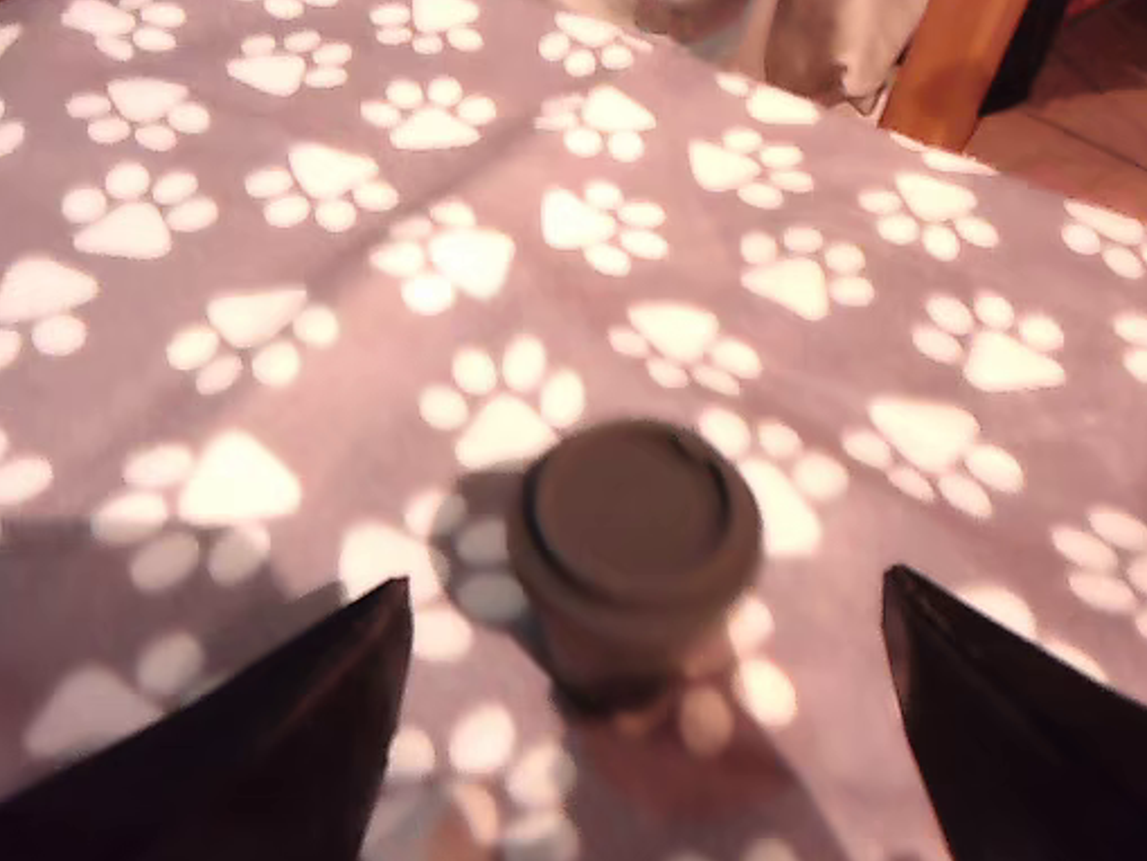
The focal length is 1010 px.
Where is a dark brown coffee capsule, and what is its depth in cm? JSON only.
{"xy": [634, 555], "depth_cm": 13.2}
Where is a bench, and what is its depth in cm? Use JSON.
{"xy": [212, 237], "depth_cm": 22.7}
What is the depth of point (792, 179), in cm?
26.2
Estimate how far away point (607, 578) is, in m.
0.130
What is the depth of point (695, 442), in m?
0.145
